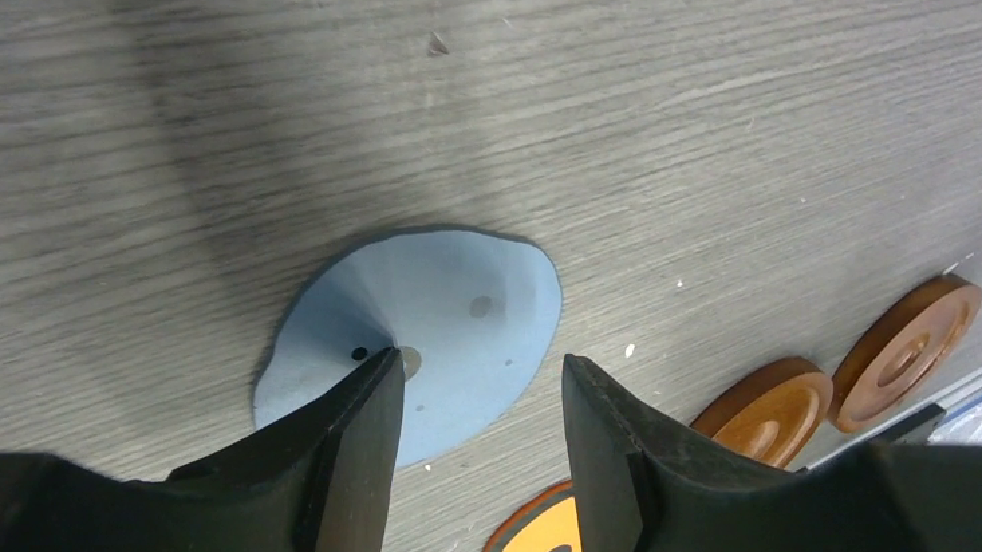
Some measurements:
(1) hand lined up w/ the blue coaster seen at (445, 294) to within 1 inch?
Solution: yes
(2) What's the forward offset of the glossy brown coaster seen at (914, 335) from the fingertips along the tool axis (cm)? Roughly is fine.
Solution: 10
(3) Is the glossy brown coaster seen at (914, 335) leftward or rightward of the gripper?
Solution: right
